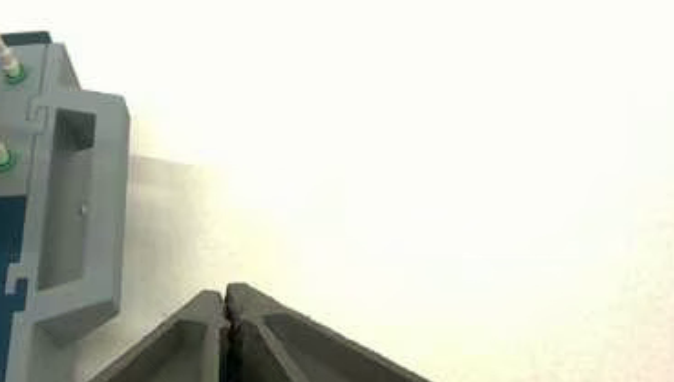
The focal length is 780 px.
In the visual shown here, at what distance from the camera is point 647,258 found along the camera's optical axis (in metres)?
0.471

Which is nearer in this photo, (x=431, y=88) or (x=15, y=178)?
(x=15, y=178)

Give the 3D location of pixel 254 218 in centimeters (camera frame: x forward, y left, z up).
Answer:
(46.9, 5.1, -1.6)

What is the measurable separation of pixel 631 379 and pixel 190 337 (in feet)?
1.237

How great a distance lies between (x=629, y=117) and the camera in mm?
518

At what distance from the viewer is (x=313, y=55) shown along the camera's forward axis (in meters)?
0.531

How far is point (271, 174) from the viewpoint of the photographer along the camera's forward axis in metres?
0.484

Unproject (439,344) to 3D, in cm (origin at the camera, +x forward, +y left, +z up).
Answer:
(43.8, -5.2, -8.2)

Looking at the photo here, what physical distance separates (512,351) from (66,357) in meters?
0.234

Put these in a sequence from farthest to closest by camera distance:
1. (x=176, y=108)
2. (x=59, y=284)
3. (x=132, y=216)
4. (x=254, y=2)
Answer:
(x=254, y=2), (x=176, y=108), (x=132, y=216), (x=59, y=284)

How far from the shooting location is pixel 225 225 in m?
0.465

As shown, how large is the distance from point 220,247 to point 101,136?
0.348 feet

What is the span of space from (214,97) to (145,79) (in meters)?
0.051

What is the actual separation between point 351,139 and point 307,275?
0.096 metres

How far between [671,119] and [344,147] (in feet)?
0.647

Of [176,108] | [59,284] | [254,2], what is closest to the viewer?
[59,284]

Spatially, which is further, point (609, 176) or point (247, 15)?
point (247, 15)

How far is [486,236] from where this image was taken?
472 mm

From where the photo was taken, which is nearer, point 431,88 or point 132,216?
point 132,216

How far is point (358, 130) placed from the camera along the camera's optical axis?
503 mm

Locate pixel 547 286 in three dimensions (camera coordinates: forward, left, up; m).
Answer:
(0.459, -0.112, -0.052)

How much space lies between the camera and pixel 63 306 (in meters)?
0.343

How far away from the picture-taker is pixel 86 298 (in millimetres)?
345
